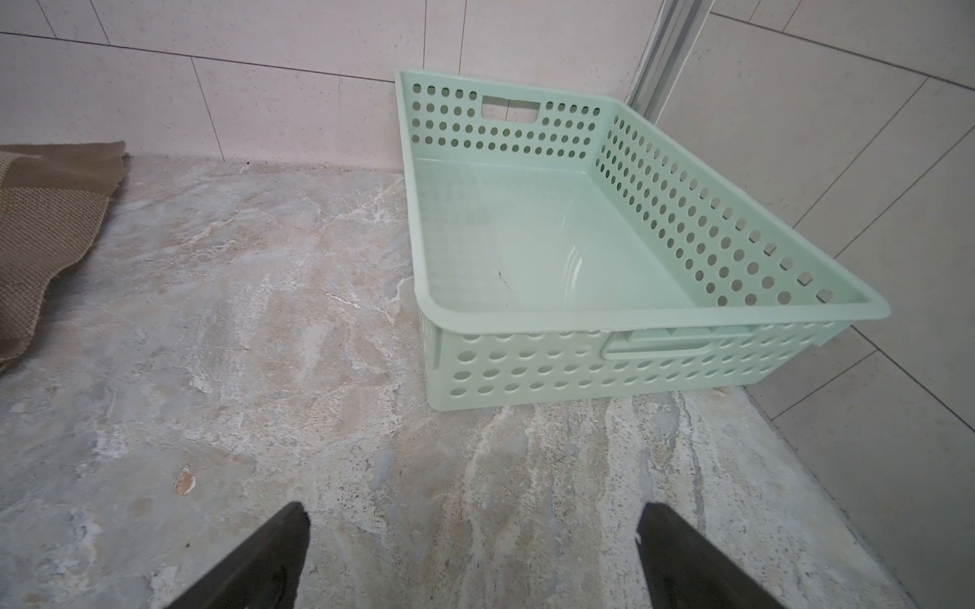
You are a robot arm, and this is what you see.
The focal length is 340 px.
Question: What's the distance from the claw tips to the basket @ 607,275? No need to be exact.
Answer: around 10 in

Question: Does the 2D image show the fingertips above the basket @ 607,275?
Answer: no

